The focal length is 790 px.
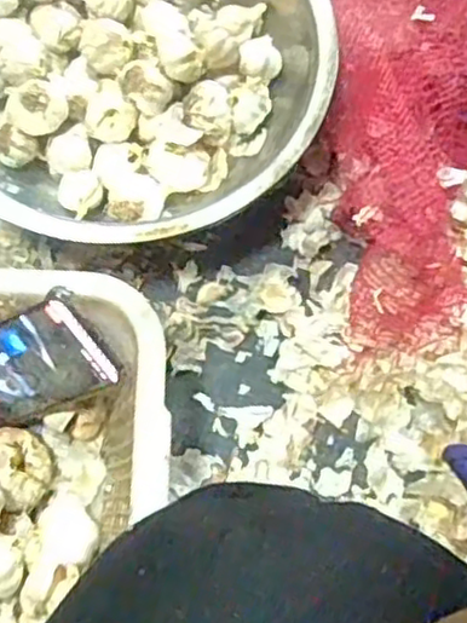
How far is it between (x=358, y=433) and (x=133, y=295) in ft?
0.763

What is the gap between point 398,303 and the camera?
643 millimetres

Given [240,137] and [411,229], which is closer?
[411,229]

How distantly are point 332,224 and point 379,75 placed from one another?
0.437 feet

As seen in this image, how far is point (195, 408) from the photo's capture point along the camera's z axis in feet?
2.182

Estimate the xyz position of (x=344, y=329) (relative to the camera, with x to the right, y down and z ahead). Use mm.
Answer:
(90, 14, 655)

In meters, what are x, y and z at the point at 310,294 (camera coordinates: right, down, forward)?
(0.066, -0.015, 0.682)

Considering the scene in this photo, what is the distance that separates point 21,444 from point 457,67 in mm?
447

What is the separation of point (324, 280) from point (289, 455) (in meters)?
0.151

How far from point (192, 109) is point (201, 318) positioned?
0.588 feet

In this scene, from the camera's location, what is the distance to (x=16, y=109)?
26.03 inches

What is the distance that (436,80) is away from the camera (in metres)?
0.612

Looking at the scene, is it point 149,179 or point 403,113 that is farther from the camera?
point 149,179

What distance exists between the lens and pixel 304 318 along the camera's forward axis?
66.1 centimetres

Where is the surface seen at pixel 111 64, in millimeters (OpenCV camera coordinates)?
(-106, -216, 674)

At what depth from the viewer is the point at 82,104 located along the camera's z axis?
2.195 ft

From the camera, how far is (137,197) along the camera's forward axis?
2.242ft

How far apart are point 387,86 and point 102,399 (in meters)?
0.339

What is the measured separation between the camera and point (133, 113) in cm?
66.3

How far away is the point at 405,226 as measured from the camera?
1.966 feet

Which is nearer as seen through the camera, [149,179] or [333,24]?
[333,24]
